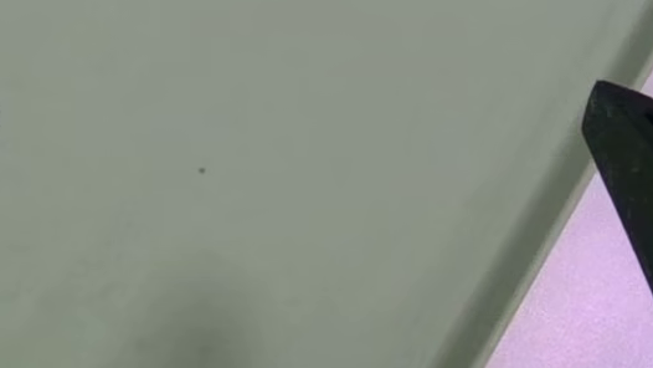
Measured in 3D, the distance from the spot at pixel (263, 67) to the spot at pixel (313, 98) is 0.017 m.
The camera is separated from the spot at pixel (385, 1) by 0.244 m.
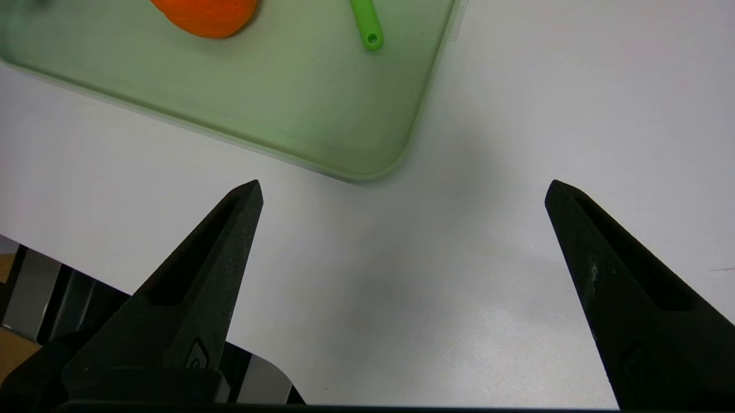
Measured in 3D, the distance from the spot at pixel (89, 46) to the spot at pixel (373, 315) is 0.320 m.
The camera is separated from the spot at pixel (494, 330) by 0.236 m.
